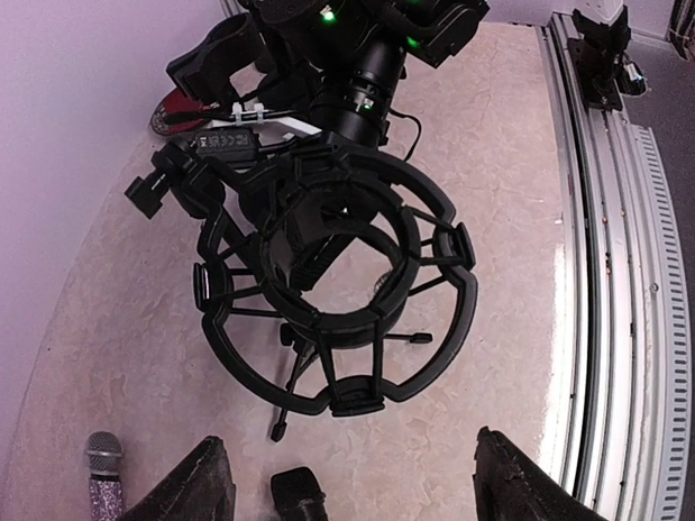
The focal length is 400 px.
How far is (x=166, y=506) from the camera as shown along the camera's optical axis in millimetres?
60

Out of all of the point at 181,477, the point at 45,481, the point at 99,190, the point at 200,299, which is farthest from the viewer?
the point at 99,190

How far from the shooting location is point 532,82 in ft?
1.804

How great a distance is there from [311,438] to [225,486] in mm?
309

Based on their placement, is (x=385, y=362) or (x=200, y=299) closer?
(x=200, y=299)

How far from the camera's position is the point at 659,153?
447 mm

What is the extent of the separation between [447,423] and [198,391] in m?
0.274

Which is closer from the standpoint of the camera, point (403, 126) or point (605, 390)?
point (605, 390)

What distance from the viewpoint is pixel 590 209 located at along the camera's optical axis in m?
0.437

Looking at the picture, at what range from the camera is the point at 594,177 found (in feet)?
1.479

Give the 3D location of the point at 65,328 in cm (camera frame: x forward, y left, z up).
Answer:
(48.9, 42.5, -10.3)

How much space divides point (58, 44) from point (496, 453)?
692 millimetres

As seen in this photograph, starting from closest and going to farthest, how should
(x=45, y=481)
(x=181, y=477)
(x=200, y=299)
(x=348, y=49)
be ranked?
(x=181, y=477)
(x=200, y=299)
(x=348, y=49)
(x=45, y=481)

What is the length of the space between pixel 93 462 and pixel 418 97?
0.660 m

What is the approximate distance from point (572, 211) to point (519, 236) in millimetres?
84

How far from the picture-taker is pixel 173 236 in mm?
526

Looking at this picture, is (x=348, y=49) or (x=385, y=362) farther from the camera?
(x=385, y=362)

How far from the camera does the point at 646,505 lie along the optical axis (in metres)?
0.268

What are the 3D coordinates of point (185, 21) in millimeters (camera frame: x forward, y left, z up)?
(685, 341, 503)

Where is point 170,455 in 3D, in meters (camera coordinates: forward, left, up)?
(0.385, 0.202, -0.222)

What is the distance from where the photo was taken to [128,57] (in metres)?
0.570

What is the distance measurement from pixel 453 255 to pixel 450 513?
1.004 feet

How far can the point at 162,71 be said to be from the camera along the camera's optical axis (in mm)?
664
